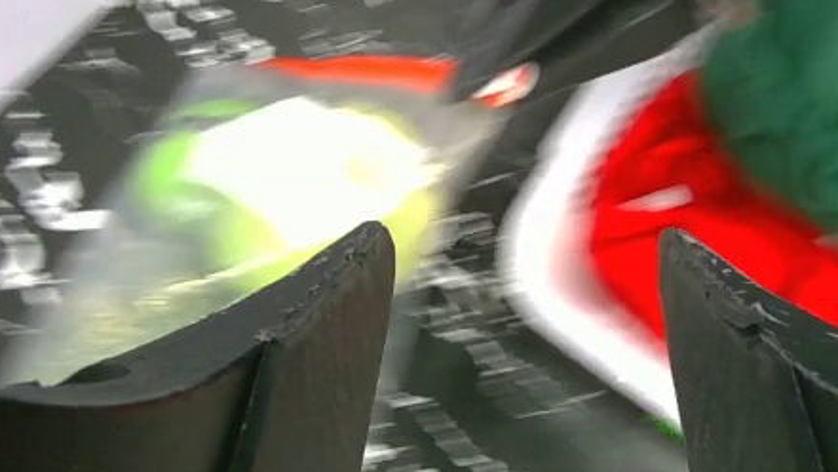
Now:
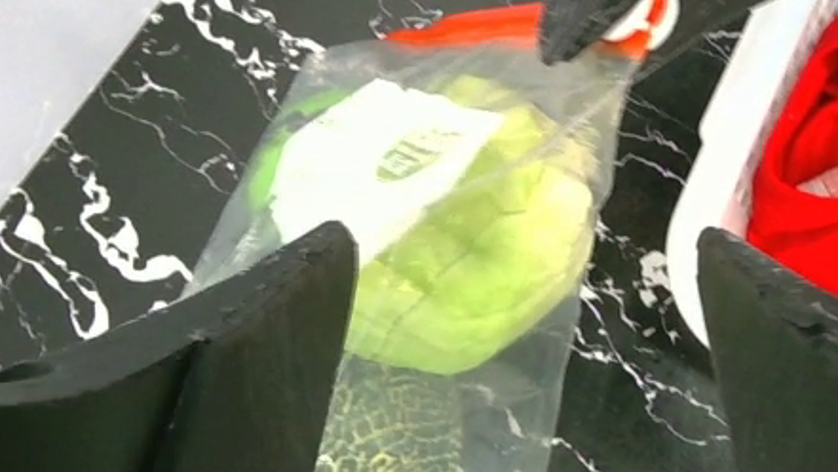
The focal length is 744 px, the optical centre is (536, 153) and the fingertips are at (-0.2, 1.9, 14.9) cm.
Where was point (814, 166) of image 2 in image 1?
[636, 190]
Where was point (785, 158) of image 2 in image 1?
[614, 183]
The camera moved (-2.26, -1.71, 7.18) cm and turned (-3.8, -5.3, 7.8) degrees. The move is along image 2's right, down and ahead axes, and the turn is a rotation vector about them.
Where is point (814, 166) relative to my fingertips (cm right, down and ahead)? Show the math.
Match in image 1: (636, 190)
Lens distortion: small
Corrected for the turn = (636, 190) rotated by (3.8, 5.3, -7.8) degrees = (708, 122)
Disparity in x = 708 - 814 = -106 px
Pixels from centre = 708 - 536 = 172 px
Depth = (focal length * move right - pixels from centre * move ahead) / disparity = (744 * (-2.26) - 172 * 7.18) / (-106) = (-1681.44 - 1234.96) / (-106) = -2916.4 / (-106) = 27.5 cm
Right of the camera = (x - centre x) * depth / focal length = (814 - 536) * 27.5 / 744 = 10.3 cm
Down from the camera = (y - centre y) * depth / focal length = (166 - 153) * 27.5 / 744 = 0.5 cm
Offset = (right, down, depth) - fingertips = (10.3, 0.5, 27.5) - (-0.2, 1.9, 14.9) = (10.5, -1.4, 12.6) cm
Would closing now pinch that exact spot? no
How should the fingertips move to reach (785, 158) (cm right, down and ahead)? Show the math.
Match in image 1: (614, 183)
Lens distortion: small
Corrected for the turn = (614, 183) rotated by (3.8, 5.3, -7.8) degrees = (684, 118)
Disparity in x = 684 - 785 = -101 px
Pixels from centre = 684 - 536 = 148 px
Depth = (focal length * move right - pixels from centre * move ahead) / disparity = (744 * (-2.26) - 148 * 7.18) / (-101) = (-1681.44 - 1062.64) / (-101) = -2744.08 / (-101) = 27.2 cm
Right of the camera = (x - centre x) * depth / focal length = (785 - 536) * 27.2 / 744 = 9.1 cm
Down from the camera = (y - centre y) * depth / focal length = (158 - 153) * 27.2 / 744 = 0.2 cm
Offset = (right, down, depth) - fingertips = (9.1, 0.2, 27.2) - (-0.2, 1.9, 14.9) = (9.3, -1.7, 12.3) cm
Would closing now pinch that exact spot? no
